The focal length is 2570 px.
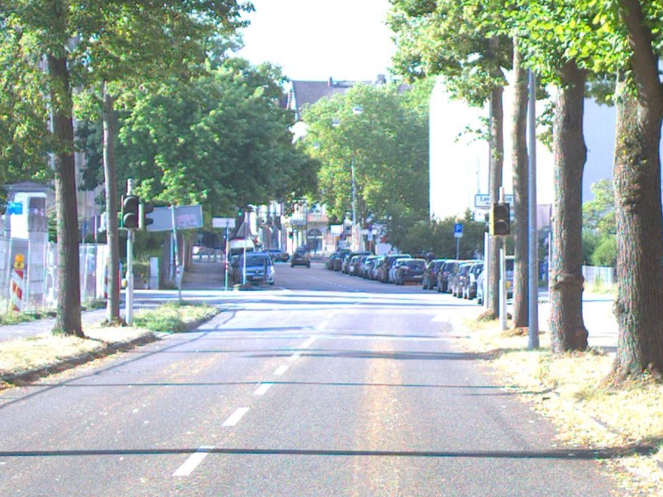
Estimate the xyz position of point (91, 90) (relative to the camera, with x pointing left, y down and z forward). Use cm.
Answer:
(440, -289, 4749)

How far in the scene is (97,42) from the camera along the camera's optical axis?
45323 mm

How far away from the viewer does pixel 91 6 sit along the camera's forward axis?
44.5m

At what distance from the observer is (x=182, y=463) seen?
20.7 metres

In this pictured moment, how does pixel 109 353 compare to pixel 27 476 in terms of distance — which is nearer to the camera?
pixel 27 476

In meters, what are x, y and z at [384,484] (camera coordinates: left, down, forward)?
(-0.38, 1.72, 18.80)

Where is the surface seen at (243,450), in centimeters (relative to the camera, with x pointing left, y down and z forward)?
(77, 175, 2248)

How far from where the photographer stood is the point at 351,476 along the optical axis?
19654 millimetres

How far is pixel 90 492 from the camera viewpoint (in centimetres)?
1848

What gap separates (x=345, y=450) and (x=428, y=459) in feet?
4.26

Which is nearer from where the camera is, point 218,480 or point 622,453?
point 218,480

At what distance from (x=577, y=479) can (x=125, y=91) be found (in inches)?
1406

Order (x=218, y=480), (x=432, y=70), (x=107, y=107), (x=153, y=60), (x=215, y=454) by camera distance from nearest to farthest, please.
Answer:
(x=218, y=480) < (x=215, y=454) < (x=153, y=60) < (x=107, y=107) < (x=432, y=70)

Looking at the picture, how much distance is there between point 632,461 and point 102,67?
26856 mm

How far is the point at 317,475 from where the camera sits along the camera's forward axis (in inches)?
778

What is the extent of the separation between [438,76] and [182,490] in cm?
4792

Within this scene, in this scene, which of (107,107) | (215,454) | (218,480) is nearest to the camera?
(218,480)

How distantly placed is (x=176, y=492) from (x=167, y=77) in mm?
31548

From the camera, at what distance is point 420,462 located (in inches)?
825

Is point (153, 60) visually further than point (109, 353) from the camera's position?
Yes

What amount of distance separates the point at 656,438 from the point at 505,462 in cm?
213

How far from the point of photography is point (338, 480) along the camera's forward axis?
752 inches

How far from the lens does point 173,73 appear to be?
4931cm
